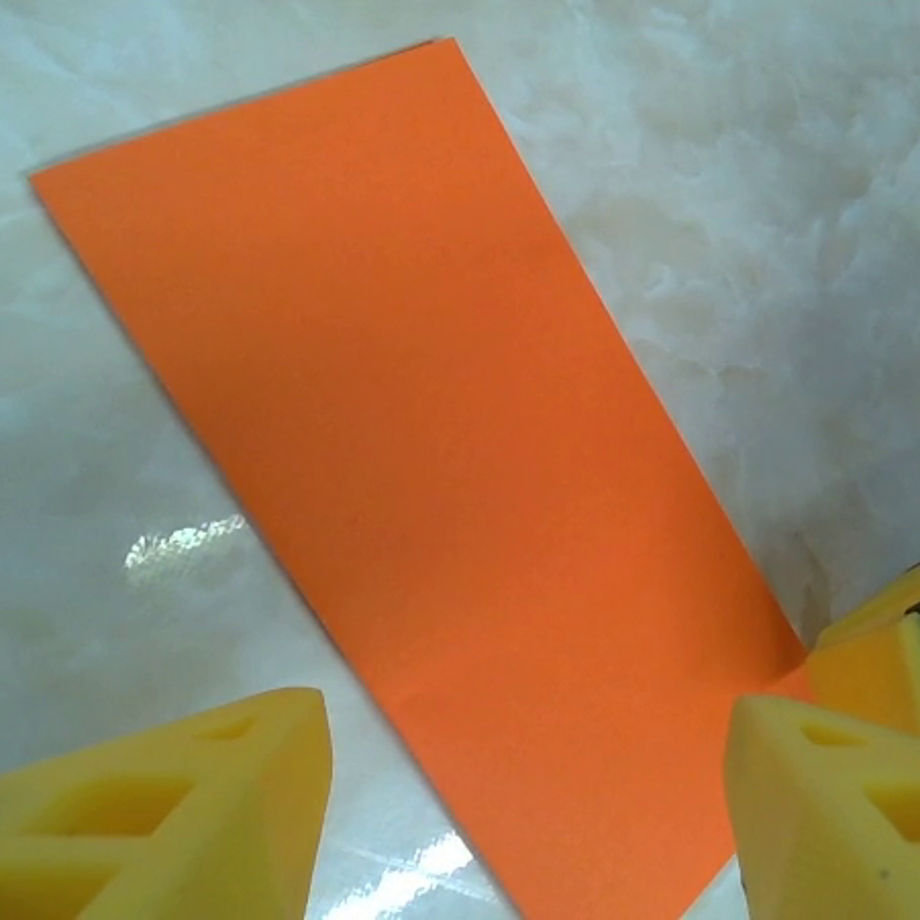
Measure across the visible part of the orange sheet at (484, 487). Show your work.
Real size ≈ 20.0 cm
Endpoints: (238, 106), (725, 858)
Apparent size = sqrt((725 - 238)^2 + (858 - 106)^2) = 896 px
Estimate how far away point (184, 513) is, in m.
0.142
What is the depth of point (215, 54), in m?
0.157
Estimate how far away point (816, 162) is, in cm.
25.3
